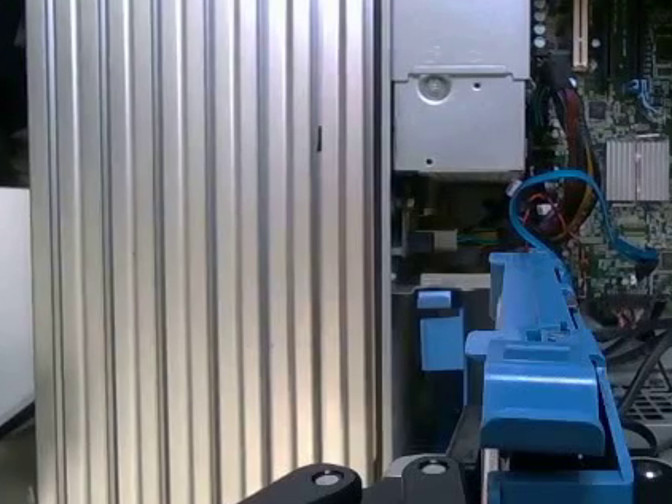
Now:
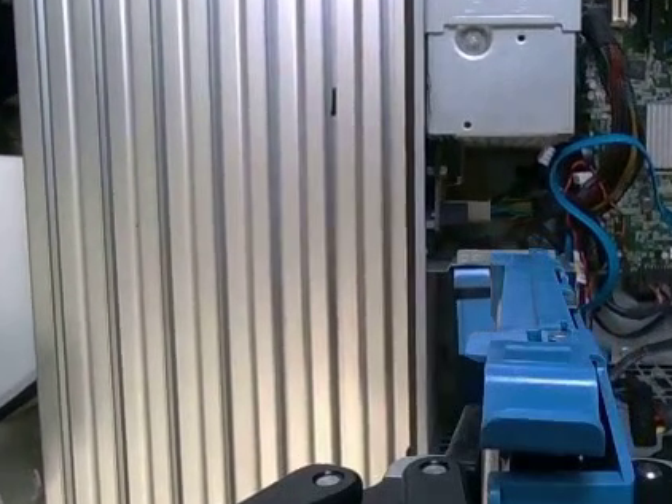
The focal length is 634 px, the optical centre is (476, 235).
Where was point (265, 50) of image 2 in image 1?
[256, 92]
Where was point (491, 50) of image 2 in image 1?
[450, 96]
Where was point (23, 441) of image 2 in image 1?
[19, 459]
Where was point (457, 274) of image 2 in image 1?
[421, 296]
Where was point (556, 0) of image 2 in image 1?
[507, 53]
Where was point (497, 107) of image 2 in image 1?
[455, 146]
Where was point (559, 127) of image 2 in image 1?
[512, 165]
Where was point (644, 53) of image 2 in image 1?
[604, 95]
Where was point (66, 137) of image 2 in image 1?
[70, 171]
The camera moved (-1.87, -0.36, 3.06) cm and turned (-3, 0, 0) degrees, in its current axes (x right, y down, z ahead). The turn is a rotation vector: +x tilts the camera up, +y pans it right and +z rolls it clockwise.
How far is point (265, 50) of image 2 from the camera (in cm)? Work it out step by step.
In image 1: (256, 92)
Lens distortion: small
With the camera's turn undone = (256, 92) rotated by (3, 0, 0) degrees = (253, 57)
Parallax in x = 253 - 265 = -12 px
Pixels from centre = 253 - 476 = -223 px
Depth = (focal length * move right - pixels from centre * move ahead) / parallax = (634 * (-1.87) - (-223) * 3.06) / (-12) = (-1185.58 - (-682.38)) / (-12) = -503.2 / (-12) = 41.9 cm
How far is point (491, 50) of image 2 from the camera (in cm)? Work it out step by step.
In image 1: (450, 96)
Lens distortion: small
With the camera's turn undone = (450, 96) rotated by (3, 0, 0) degrees = (450, 61)
Parallax in x = 450 - 491 = -41 px
Pixels from centre = 450 - 476 = -26 px
Depth = (focal length * move right - pixels from centre * move ahead) / parallax = (634 * (-1.87) - (-26) * 3.06) / (-41) = (-1185.58 - (-79.56)) / (-41) = -1106.02 / (-41) = 27.0 cm
